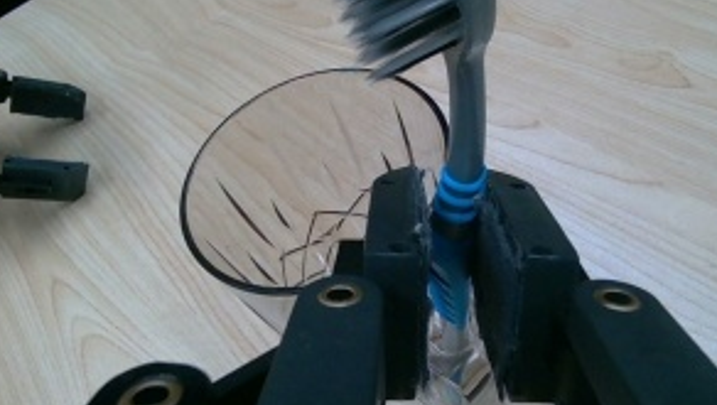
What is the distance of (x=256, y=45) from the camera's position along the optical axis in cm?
36.7

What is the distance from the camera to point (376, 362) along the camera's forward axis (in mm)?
60

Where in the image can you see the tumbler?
(290, 185)

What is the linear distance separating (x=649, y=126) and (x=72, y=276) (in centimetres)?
29.9

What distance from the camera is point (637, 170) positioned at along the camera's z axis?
23.1 cm

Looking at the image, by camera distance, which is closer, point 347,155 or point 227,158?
point 227,158

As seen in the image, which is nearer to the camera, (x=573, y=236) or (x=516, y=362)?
(x=516, y=362)

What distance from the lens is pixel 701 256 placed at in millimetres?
202

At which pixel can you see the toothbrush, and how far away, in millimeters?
(462, 111), 86 millimeters

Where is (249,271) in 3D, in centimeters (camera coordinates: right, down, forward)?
(-3.4, 2.2, 17.4)

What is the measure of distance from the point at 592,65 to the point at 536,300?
24.1 cm

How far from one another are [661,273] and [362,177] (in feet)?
0.409

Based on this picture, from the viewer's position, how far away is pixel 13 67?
1.426 feet

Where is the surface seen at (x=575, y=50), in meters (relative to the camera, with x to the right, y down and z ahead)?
(0.120, -0.084, 0.285)

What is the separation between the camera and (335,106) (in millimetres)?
176

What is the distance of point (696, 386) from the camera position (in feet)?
0.174

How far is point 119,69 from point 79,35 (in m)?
0.076

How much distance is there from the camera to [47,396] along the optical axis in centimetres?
25.0

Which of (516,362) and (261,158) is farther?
(261,158)
